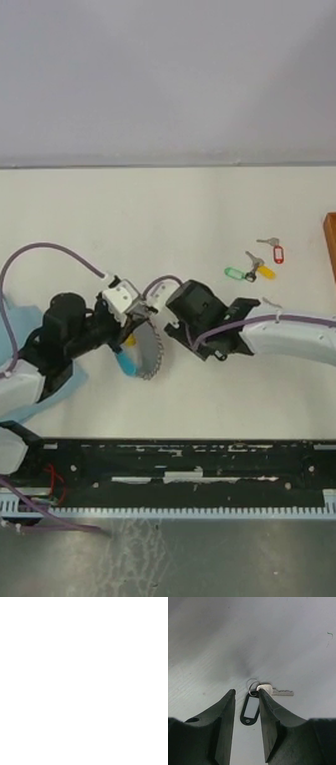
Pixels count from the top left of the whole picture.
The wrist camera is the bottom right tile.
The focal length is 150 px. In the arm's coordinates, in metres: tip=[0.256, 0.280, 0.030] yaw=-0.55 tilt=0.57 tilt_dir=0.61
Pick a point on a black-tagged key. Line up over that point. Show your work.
Black-tagged key: pixel (250, 710)
Where the gripper would land: (243, 684)
Gap right in the image ≈ 0.008 m
Gap up in the image ≈ -0.036 m
Image right, in the arm's axes = (cos(yaw), sin(yaw)) = (cos(-0.55), sin(-0.55)) = (0.853, -0.523)
Image up, in the arm's axes = (-sin(yaw), cos(yaw)) = (0.523, 0.853)
Move = gap right × image right + gap up × image up = 0.008 × (0.853, -0.523) + (-0.036) × (0.523, 0.853) = (-0.012, -0.035) m
New position = tip + move = (0.256, 0.280) + (-0.012, -0.035) = (0.244, 0.245) m
Length of the move = √((-0.012)² + (-0.035)²) = 0.037 m
Lined up already (within 0.02 m)? 0.037 ≥ 0.02, so no
